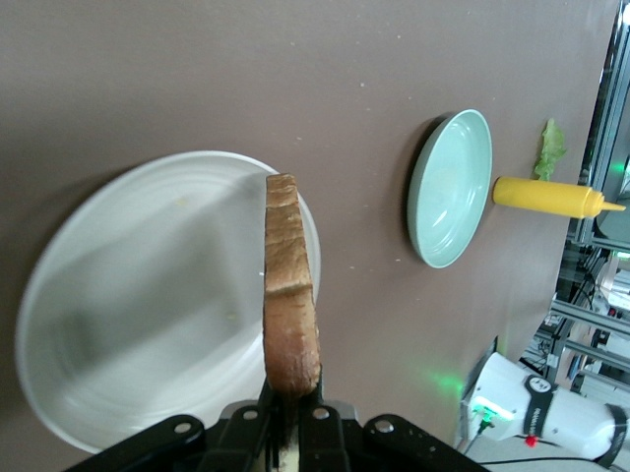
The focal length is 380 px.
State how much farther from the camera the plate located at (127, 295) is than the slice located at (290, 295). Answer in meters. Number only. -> 0.095
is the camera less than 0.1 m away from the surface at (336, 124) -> no
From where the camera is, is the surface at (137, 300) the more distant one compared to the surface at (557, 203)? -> no
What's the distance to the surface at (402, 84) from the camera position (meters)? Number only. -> 0.391
